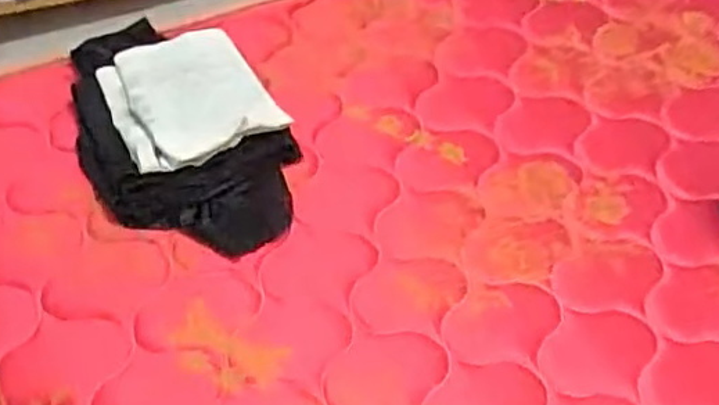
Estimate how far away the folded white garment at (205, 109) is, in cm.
83.0
